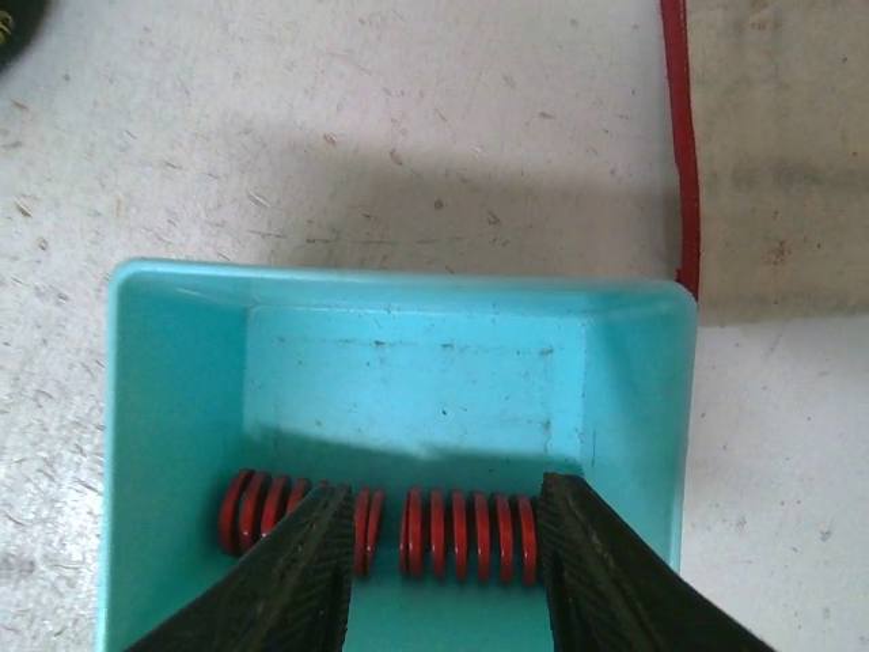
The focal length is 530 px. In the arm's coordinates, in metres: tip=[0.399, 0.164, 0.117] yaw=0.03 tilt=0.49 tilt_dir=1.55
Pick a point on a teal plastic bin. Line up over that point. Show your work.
Teal plastic bin: at (408, 353)
Going straight down, the gripper lands at: (433, 418)
Error right in the image ≈ -0.009 m
Error up in the image ≈ 0.024 m
Image right, in the arm's axes = (cos(yaw), sin(yaw)) = (cos(0.03), sin(0.03)) = (1.000, 0.030)
Image up, in the arm's axes = (-sin(yaw), cos(yaw)) = (-0.030, 1.000)
Move = error right × image right + error up × image up = -0.009 × (1.000, 0.030) + 0.024 × (-0.030, 1.000) = (-0.010, 0.024) m
Goal = tip + move = (0.399, 0.164) + (-0.010, 0.024) = (0.389, 0.188) m
Distance to move = √((-0.010)² + 0.024²) = 0.026 m
Lined up already (within 0.02 m)? 0.026 ≥ 0.02, so no
